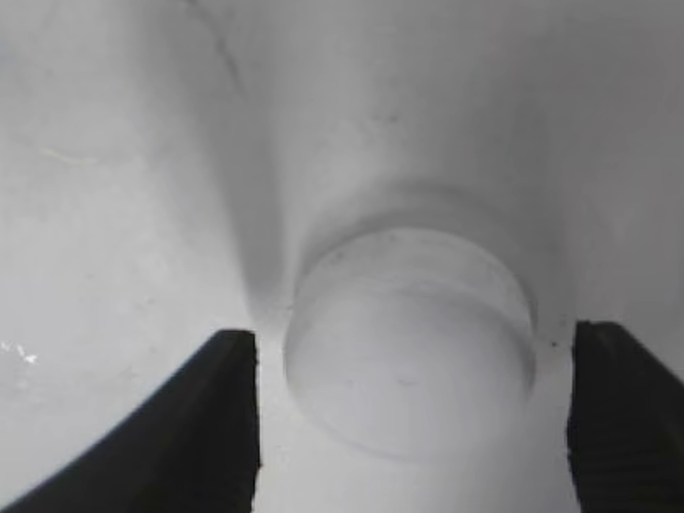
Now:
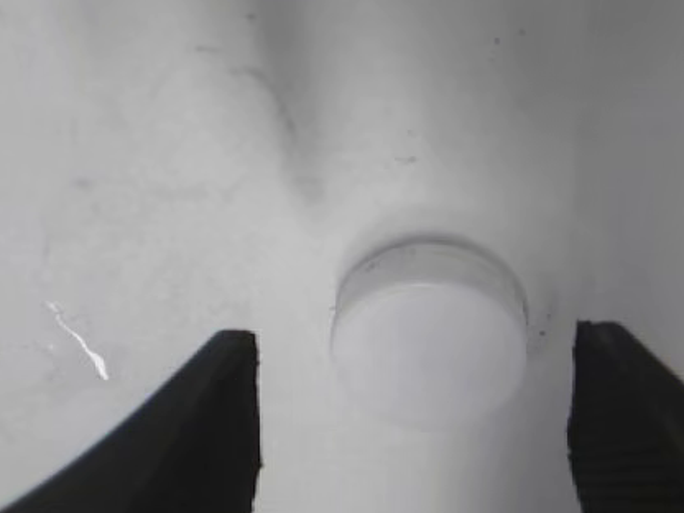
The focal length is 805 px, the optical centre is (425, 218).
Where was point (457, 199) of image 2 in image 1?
[450, 172]
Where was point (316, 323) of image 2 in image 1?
[269, 325]
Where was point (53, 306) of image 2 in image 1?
out of view
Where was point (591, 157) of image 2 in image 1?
[624, 119]
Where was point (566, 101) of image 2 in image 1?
[596, 43]
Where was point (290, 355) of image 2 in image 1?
hidden
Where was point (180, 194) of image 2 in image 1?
[90, 158]
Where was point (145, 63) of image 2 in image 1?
out of view
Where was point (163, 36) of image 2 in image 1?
out of view
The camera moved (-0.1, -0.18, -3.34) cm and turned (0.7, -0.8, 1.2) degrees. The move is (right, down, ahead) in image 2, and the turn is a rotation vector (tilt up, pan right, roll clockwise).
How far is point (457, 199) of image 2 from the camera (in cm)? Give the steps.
Same point in image 1: (450, 172)
Lens distortion: small
Without the rotation = (450, 172) rotated by (-0.7, 0.8, -1.2) degrees = (460, 181)
Disparity in y = 181 - 199 = -18 px
Pixels from centre = 181 - 218 = -37 px
Depth = (focal length · move down - pixels from centre · move ahead) / disparity = (805 · (-0.18) - (-37) · (-3.34)) / (-18) = (-144.9 - 123.58) / (-18) = -268.48 / (-18) = 14.9 cm
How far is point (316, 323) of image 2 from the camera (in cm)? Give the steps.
Same point in image 1: (269, 325)
Lens distortion: small
Without the rotation = (269, 325) rotated by (-0.7, 0.8, -1.2) degrees = (283, 338)
Disparity in x = 283 - 316 = -33 px
Pixels from centre = 283 - 425 = -142 px
Depth = (focal length · move right - pixels from centre · move ahead) / disparity = (805 · (-0.1) - (-142) · (-3.34)) / (-33) = (-80.5 - 474.28) / (-33) = -554.78 / (-33) = 16.8 cm
